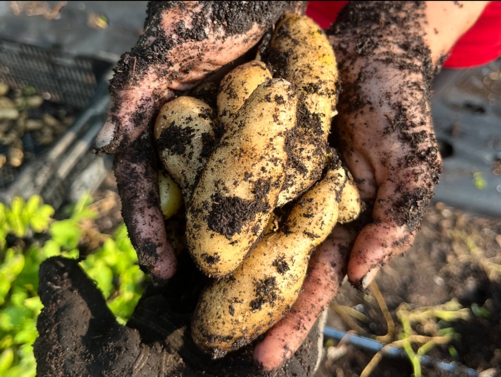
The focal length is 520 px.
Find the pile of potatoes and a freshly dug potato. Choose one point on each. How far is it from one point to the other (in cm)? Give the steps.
Pile of potatoes: pixel (257, 182), depth ≈ 20.8 cm
Freshly dug potato: pixel (268, 272), depth ≈ 22.3 cm
Difference in the image plane ≈ 3.8 cm
Depth difference = 22.3 − 20.8 = 1.5 cm
Straight-line distance = √(difference in the image plane² + depth difference²) = √(3.8² + 1.5²) = 4.1 cm
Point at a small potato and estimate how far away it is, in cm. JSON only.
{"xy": [242, 181], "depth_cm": 20.8}
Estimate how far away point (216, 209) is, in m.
0.21
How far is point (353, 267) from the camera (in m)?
0.24
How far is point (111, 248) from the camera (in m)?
0.32
